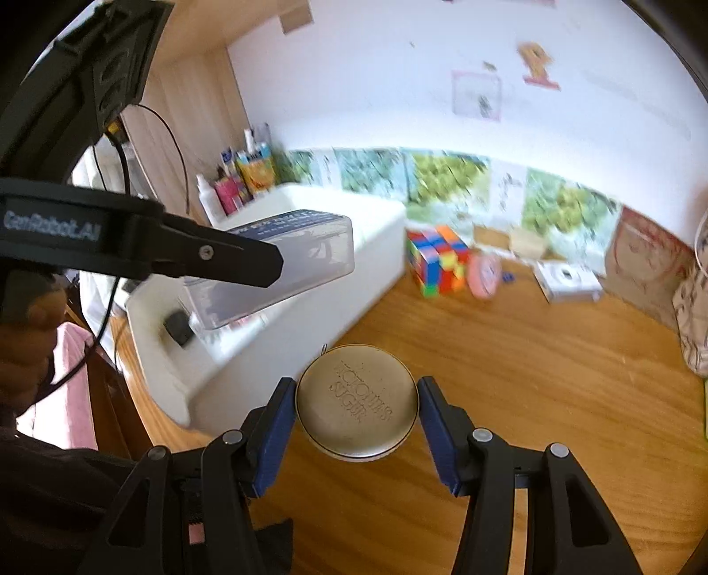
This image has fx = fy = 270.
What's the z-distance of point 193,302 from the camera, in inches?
Looks like 4.0 in.
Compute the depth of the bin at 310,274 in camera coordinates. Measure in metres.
0.129 m, roughly.
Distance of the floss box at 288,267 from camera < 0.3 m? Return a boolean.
True
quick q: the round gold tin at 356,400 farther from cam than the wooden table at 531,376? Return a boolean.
False
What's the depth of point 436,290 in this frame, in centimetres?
Its depth is about 30.3 cm.
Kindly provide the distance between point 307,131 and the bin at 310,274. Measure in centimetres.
It comes to 51.5 cm.
